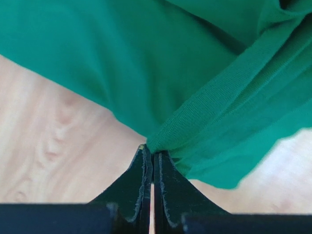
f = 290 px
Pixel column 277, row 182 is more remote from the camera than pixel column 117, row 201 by 16.2 centimeters.
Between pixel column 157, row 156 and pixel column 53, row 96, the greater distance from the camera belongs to pixel column 53, row 96.
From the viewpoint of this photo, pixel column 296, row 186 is 24.0 centimeters away.
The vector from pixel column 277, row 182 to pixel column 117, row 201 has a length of 20.0 centimeters.
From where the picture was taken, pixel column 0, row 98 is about 25.3 centimeters away.
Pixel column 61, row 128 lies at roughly 25.3 centimeters from the camera.
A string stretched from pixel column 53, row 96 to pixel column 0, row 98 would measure 5.1 centimeters.
